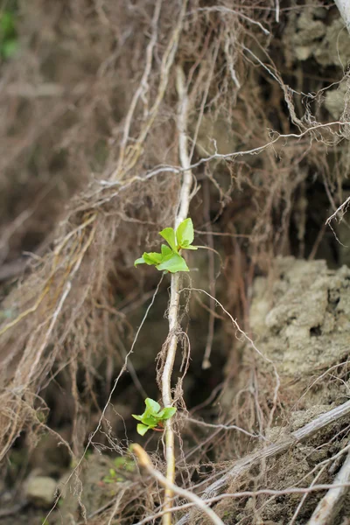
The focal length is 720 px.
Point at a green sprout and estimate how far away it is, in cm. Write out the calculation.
Location: (171, 249)
Opposite edges: (155, 266), (192, 224)
Span in pixels = √((192 - 155)² + (266 - 224)²) = 56 px
Physical span ≈ 4.7 cm
Depth = focal length · physical span / span in pixels = 720 · 4.7 / 56 = 60.4 cm
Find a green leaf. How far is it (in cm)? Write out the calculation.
Location: (173, 263)
Opposite edges: (156, 266), (185, 263)
Span in pixels = √((185 - 156)² + (266 - 263)²) = 29 px
Physical span ≈ 2.5 cm
Depth = focal length · physical span / span in pixels = 720 · 2.5 / 29 = 62.1 cm
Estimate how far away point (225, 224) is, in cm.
81.6
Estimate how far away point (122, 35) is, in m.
0.86
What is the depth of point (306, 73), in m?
0.75
